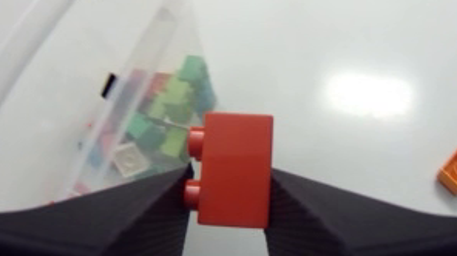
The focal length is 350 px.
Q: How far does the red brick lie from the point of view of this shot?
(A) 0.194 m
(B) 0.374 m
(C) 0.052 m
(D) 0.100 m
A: D
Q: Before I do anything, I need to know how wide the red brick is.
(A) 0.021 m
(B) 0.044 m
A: A
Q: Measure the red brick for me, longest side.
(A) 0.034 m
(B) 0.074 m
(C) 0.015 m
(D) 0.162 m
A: A
